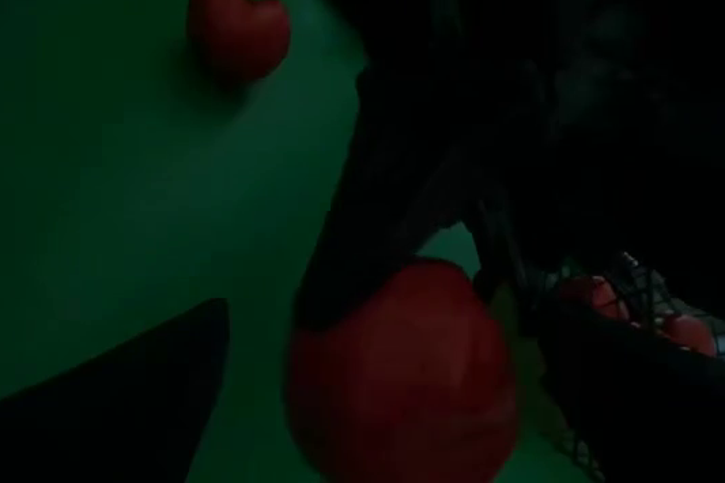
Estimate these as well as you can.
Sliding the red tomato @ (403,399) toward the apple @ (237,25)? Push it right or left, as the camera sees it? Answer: Left
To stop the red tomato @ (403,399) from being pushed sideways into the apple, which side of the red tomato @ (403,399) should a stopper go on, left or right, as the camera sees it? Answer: Left
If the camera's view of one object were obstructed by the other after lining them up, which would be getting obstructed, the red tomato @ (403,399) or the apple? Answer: The apple
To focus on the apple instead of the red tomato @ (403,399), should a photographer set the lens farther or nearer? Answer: Farther
